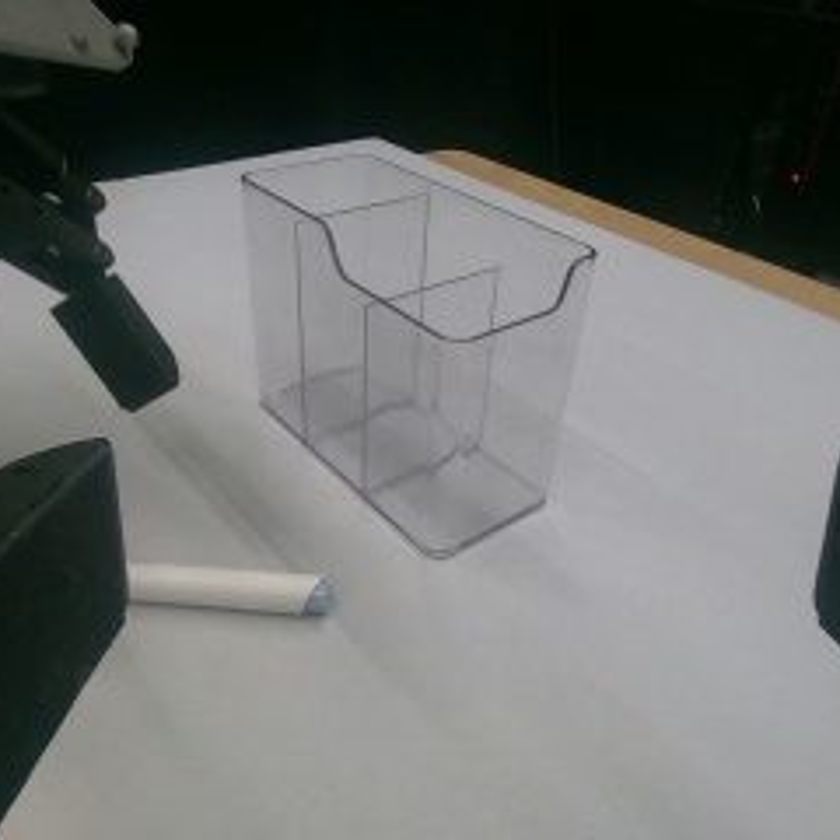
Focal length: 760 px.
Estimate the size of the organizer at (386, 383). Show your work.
True size ≈ 12.3 cm
Edge pixels: (362, 494), (427, 179)
Apparent size = √((427 − 362)² + (494 − 179)²) = 322 px
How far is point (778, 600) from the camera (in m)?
0.26
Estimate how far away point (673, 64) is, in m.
1.68
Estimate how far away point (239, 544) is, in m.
0.27
